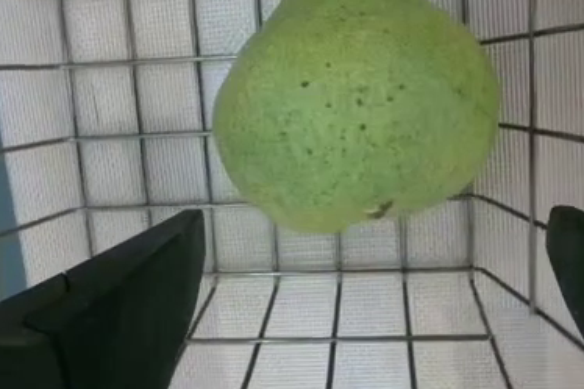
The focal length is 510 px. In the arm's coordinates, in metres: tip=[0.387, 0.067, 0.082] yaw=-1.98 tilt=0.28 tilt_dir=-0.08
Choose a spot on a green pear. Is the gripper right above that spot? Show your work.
Green pear: at (353, 89)
Where the gripper would land: (376, 217)
Error right in the picture: about -0.005 m
Error up in the picture: about 0.031 m
Picture right, in the arm's axes = (cos(yaw), sin(yaw)) = (cos(-1.98), sin(-1.98)) = (-0.398, -0.917)
Picture up, in the arm's axes = (-sin(yaw), cos(yaw)) = (0.917, -0.398)
Move = error right * picture right + error up * picture up = -0.005 * (-0.398, -0.917) + 0.031 * (0.917, -0.398) = (0.030, -0.008) m
Goal = tip + move = (0.387, 0.067) + (0.030, -0.008) = (0.417, 0.059) m
Distance to move = sqrt(0.030^2 + (-0.008)^2) = 0.031 m
Lined up (within 0.02 m)? 0.031 >= 0.02, so no
